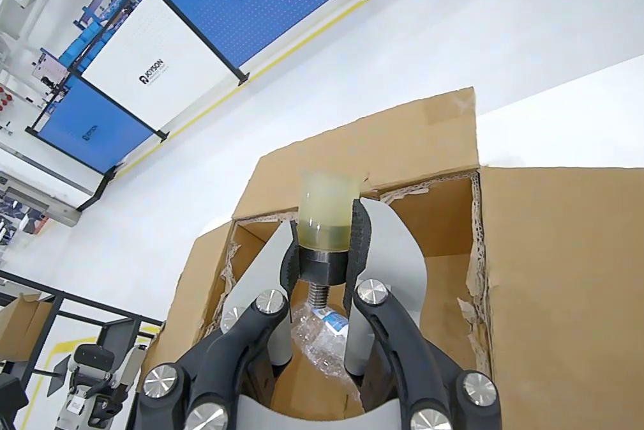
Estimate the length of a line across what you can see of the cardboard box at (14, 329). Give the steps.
Physical span ≈ 23.3 cm
Endpoints: (2, 360), (30, 294)
Span in pixels = √((30 - 2)² + (360 - 294)²) = 72 px
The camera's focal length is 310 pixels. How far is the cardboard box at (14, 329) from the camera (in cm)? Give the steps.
Depth = focal length · physical span / span in pixels = 310 · 23.3 / 72 = 100.3 cm
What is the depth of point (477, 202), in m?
0.235
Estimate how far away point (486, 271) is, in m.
0.206
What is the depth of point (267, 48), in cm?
293.0
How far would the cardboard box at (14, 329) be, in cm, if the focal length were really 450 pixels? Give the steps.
Depth = focal length · physical span / span in pixels = 450 · 23.3 / 72 = 145.6 cm
